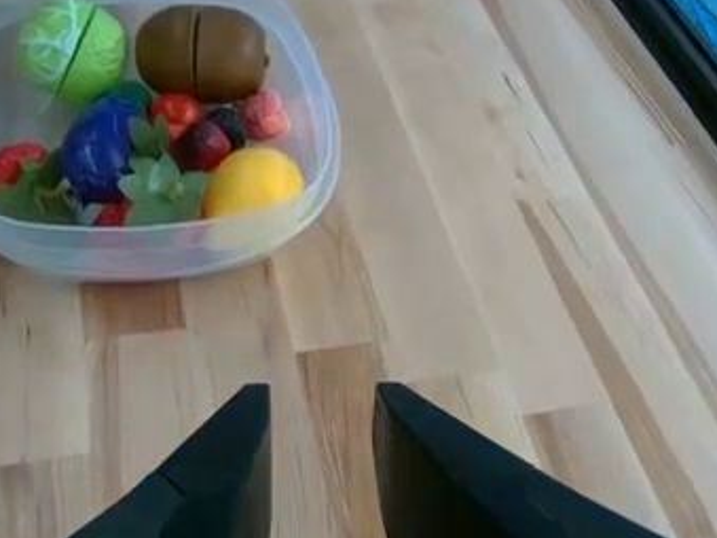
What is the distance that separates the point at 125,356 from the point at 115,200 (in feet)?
0.218

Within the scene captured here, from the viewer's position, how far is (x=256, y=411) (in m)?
0.092

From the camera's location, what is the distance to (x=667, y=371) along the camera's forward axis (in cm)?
33.3

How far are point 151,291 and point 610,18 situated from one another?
0.367m

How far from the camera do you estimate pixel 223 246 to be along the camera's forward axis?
266mm

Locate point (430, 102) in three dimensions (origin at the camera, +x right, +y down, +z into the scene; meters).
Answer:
(0.039, -0.095, 0.407)

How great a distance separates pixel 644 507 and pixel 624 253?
0.132 metres

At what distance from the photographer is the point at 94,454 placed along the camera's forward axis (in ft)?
0.825

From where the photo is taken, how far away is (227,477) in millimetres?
71

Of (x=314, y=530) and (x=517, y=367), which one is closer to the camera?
(x=314, y=530)

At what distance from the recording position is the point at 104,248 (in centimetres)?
24.7

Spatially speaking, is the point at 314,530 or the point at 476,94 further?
the point at 476,94

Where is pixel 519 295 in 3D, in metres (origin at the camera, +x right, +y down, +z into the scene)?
(0.075, 0.013, 0.340)

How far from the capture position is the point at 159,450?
25.9 cm

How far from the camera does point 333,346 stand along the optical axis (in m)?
0.303

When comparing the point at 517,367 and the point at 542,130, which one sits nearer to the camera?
the point at 517,367

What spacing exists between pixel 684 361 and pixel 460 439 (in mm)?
290

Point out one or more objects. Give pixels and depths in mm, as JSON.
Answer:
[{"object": "tupperware", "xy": [132, 253], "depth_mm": 252}]
